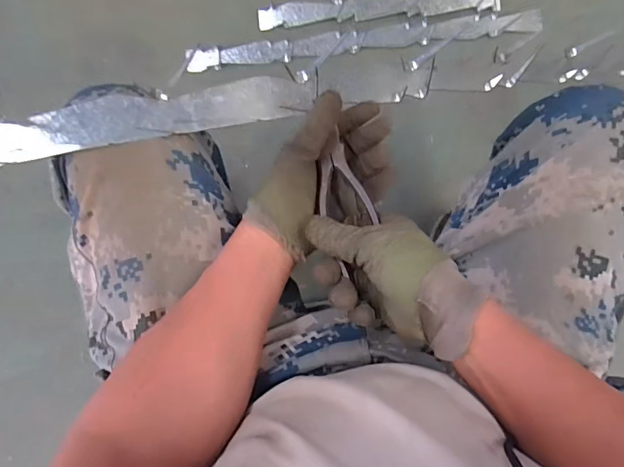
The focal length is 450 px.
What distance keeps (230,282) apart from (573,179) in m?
0.32

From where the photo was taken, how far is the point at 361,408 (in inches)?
11.41

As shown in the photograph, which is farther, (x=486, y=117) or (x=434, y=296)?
(x=486, y=117)

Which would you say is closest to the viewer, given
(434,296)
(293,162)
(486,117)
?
(434,296)

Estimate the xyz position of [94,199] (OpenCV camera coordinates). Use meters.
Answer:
(-0.183, -0.029, 0.388)

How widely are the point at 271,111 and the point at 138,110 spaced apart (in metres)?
0.12

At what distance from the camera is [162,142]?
1.336ft

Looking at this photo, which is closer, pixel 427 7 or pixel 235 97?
pixel 235 97

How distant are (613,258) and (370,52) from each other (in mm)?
580

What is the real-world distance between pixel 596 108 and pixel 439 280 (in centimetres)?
24.2

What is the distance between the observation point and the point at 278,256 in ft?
1.30

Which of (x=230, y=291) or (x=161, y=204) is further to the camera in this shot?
(x=161, y=204)

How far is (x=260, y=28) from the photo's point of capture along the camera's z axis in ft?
2.76

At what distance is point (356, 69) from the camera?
0.82 m

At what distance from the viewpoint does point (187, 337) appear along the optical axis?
324 mm

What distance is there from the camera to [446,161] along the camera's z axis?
0.84 m

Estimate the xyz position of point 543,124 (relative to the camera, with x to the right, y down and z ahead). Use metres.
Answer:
(0.232, -0.109, 0.436)

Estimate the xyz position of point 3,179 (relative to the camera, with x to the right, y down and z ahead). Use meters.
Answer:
(-0.617, -0.108, 0.931)

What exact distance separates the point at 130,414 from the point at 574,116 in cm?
45.1

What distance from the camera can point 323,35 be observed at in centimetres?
82.7

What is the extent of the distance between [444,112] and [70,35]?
69.1 cm

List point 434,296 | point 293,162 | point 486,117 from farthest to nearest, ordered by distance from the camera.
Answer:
point 486,117 > point 293,162 > point 434,296

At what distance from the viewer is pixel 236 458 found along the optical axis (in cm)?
30.9
